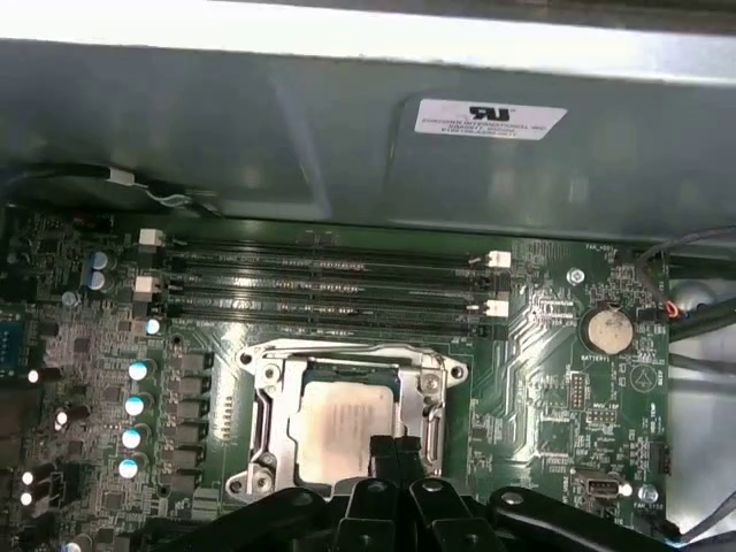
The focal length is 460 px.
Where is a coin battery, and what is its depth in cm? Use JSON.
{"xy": [605, 334], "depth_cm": 19.9}
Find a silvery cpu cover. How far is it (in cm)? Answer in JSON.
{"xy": [268, 398], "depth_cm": 19.8}
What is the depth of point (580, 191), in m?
0.140
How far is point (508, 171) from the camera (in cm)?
12.9
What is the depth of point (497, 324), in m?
0.198
